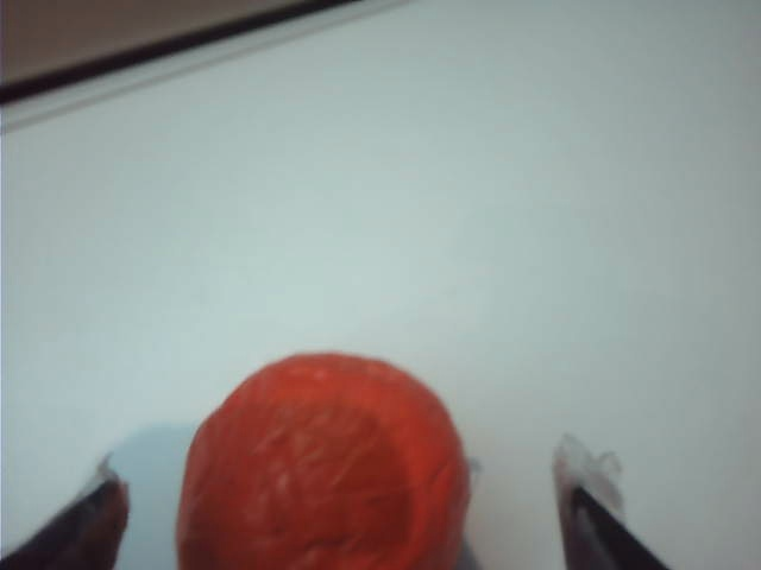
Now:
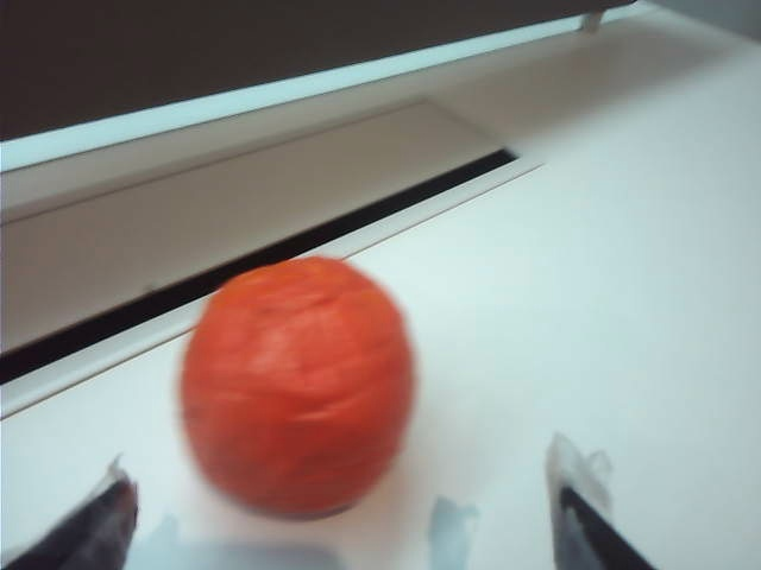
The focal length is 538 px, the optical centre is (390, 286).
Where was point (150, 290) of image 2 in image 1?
out of view
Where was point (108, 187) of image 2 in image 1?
out of view
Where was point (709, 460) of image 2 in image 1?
[470, 262]
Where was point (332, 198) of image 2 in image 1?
[183, 18]
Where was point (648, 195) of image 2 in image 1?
[520, 39]
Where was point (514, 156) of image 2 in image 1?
out of view
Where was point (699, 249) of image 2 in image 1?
[548, 93]
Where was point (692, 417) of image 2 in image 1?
[470, 229]
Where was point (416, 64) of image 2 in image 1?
out of view
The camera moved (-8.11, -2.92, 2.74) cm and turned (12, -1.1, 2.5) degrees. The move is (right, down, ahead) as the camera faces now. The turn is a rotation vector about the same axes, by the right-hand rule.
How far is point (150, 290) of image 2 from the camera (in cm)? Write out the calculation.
Same point in image 1: out of view, so can't triangulate
Depth by eye ≈ 23.0 cm
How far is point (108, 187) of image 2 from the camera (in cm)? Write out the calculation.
Same point in image 1: out of view, so can't triangulate
Depth by eye ≈ 27.8 cm
